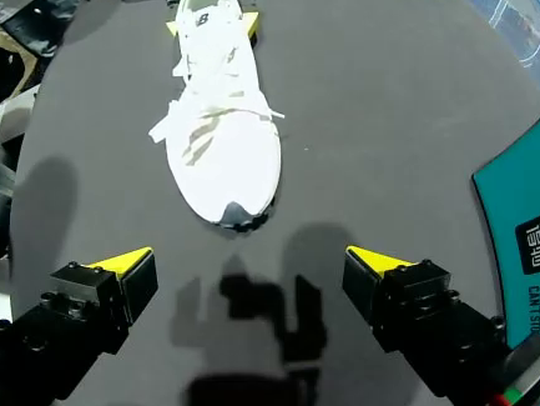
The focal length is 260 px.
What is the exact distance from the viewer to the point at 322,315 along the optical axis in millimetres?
222

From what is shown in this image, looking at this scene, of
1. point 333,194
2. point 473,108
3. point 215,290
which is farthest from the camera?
point 473,108

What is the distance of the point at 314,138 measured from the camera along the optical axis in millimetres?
270

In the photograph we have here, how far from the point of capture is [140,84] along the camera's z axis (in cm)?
29.7

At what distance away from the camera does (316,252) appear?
0.238 m

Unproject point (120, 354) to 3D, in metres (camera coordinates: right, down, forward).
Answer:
(-0.145, 0.164, 0.208)

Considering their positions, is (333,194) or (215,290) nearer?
(215,290)

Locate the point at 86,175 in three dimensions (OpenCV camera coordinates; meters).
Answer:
(-0.218, -0.024, 0.261)

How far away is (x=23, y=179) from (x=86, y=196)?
5.83 inches

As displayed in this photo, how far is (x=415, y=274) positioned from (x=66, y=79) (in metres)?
0.505

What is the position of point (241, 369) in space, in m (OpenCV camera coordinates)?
(-0.022, 0.155, 0.208)

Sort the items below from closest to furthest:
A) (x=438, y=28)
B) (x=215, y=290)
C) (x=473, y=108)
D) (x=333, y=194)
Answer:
1. (x=215, y=290)
2. (x=333, y=194)
3. (x=473, y=108)
4. (x=438, y=28)

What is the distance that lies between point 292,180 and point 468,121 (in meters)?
0.261

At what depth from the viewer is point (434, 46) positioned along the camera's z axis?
0.313m

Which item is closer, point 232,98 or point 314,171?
point 232,98

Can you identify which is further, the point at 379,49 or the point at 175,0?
the point at 379,49

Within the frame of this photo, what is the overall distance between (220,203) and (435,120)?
0.904 feet

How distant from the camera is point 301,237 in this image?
0.242 m

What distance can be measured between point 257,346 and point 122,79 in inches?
14.58

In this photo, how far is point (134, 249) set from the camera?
9.41 inches

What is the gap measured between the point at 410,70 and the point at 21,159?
1.953 feet

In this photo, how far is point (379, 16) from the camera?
0.332m

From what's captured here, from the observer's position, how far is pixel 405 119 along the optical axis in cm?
27.5
